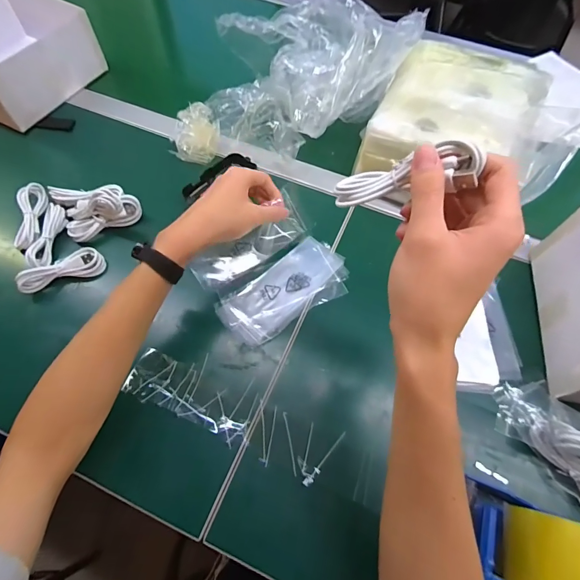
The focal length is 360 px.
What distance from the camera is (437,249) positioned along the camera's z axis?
8.38 inches

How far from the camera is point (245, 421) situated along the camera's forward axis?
386 mm

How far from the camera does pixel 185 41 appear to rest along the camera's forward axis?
2159 millimetres

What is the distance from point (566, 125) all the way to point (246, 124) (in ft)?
1.306

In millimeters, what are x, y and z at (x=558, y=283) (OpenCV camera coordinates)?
(309, -7, 416)

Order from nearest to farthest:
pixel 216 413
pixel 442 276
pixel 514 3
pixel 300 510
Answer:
1. pixel 442 276
2. pixel 300 510
3. pixel 216 413
4. pixel 514 3

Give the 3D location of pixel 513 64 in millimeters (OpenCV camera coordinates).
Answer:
(303, -307, 492)

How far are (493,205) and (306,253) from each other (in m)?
0.286

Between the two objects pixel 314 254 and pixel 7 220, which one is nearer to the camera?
pixel 314 254

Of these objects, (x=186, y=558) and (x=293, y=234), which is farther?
(x=186, y=558)

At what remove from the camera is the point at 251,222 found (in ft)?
1.281

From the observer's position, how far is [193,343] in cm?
52.4

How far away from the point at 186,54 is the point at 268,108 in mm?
2146

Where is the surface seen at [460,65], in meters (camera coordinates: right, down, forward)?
(0.227, -0.298, 0.481)

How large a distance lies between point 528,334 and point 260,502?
1.209 feet

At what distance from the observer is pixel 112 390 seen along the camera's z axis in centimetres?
35.2

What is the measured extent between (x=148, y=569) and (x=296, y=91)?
5.459 ft

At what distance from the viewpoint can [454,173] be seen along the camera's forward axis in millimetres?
222

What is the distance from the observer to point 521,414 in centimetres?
39.0

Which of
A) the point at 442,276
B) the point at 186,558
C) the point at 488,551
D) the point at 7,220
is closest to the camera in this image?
the point at 442,276

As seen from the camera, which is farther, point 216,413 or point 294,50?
point 294,50

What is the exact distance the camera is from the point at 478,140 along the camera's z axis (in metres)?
0.421

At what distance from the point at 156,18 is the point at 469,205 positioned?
8.110ft
